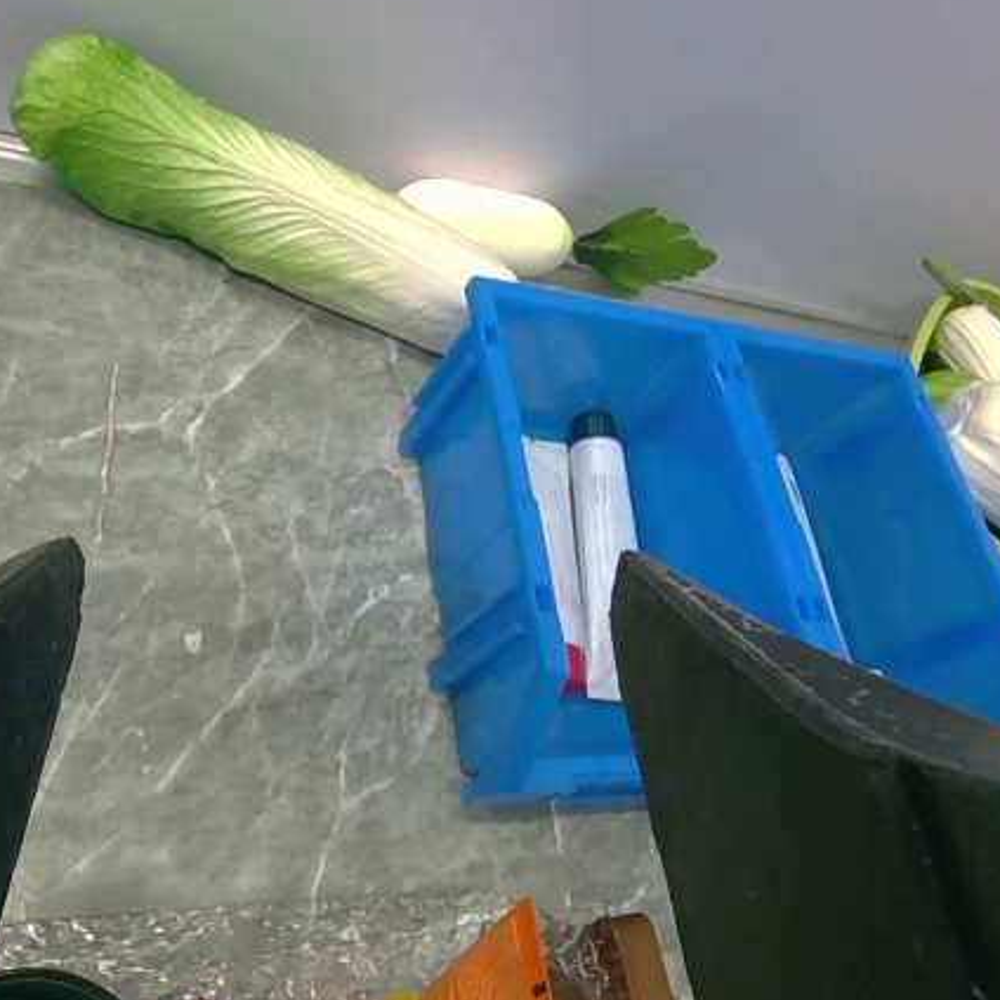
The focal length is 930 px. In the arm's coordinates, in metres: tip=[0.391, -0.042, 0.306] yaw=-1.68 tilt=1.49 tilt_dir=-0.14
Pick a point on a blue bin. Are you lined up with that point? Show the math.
Blue bin: at (706, 399)
Going straight down, the gripper lands at: (113, 880)
Error right in the picture ≈ 0.261 m
Error up in the picture ≈ 0.243 m
Picture right, in the arm's axes = (cos(yaw), sin(yaw)) = (cos(-1.68), sin(-1.68)) = (-0.109, -0.994)
Picture up, in the arm's axes = (-sin(yaw), cos(yaw)) = (0.994, -0.109)
Move = error right · picture right + error up · picture up = 0.261 · (-0.109, -0.994) + 0.243 · (0.994, -0.109) = (0.213, -0.286) m
New position = tip + move = (0.391, -0.042) + (0.213, -0.286) = (0.604, -0.328) m
Distance to move = √(0.213² + (-0.286)²) = 0.357 m
Lined up (within 0.02 m)? 0.357 ≥ 0.02, so no
